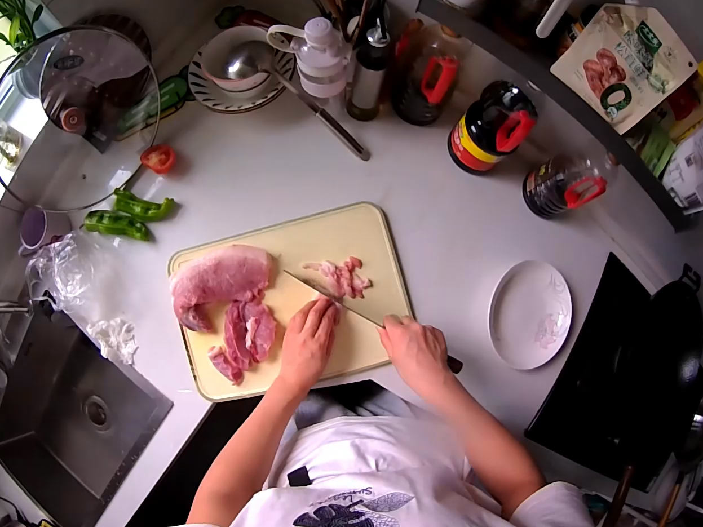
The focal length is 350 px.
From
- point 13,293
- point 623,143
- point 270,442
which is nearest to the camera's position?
point 623,143

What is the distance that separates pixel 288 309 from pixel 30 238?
1.779 feet

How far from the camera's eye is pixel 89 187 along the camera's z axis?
569mm

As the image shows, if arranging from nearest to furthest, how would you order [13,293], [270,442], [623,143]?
[623,143], [270,442], [13,293]

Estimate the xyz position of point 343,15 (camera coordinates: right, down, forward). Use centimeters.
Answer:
(-0.3, -42.2, 48.6)

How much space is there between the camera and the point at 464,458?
423mm

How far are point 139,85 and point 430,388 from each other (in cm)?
76.7

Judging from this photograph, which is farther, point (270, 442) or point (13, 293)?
point (13, 293)

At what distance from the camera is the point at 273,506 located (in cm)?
28.6

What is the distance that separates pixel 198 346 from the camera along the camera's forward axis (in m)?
0.546

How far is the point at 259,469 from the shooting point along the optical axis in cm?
39.2

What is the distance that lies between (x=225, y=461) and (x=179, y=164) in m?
0.515

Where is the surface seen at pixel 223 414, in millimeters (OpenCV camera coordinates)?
(-244, 307, 612)

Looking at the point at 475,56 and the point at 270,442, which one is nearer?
the point at 270,442

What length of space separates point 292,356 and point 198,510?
27.5 cm

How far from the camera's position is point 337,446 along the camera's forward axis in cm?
42.6

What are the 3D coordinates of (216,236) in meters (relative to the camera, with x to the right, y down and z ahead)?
(-0.242, -0.046, 0.589)

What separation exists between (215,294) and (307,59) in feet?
1.288

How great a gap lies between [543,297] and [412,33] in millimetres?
530

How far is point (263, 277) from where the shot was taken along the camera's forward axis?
0.554 metres

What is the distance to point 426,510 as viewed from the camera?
0.241 metres

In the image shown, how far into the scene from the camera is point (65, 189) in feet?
1.722

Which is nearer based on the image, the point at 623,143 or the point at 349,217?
the point at 623,143
